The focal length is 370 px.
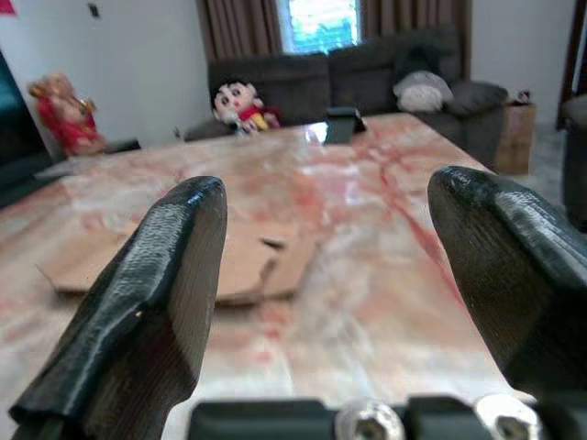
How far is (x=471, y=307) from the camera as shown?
8.2cm

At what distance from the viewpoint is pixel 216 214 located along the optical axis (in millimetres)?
87

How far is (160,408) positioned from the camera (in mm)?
65

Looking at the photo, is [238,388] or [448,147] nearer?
[238,388]

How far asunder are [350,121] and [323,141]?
7.2 centimetres

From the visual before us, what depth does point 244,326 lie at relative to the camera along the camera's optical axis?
312 mm

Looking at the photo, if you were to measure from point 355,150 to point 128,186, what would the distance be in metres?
0.461

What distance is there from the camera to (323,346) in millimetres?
279

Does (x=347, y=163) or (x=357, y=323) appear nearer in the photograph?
(x=357, y=323)

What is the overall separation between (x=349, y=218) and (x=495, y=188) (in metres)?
0.394

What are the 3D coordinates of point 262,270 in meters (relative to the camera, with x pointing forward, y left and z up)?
(0.364, 0.028, -0.056)

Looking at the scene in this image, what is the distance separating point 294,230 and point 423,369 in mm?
238

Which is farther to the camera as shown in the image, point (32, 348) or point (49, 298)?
point (49, 298)

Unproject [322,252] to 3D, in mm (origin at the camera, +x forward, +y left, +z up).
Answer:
(403, -34, -42)

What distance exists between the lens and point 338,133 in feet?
2.639

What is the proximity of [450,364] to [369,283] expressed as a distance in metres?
0.106

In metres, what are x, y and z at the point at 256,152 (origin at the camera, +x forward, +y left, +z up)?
(0.843, 0.079, 0.139)

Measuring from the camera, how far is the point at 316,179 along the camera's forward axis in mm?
619

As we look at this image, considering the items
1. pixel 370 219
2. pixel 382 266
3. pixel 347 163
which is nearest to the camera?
pixel 382 266

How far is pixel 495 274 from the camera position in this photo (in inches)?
2.73

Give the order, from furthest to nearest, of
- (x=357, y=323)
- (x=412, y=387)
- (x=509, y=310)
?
(x=357, y=323)
(x=412, y=387)
(x=509, y=310)

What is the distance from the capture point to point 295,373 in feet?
0.855

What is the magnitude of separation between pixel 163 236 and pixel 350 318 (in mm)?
261
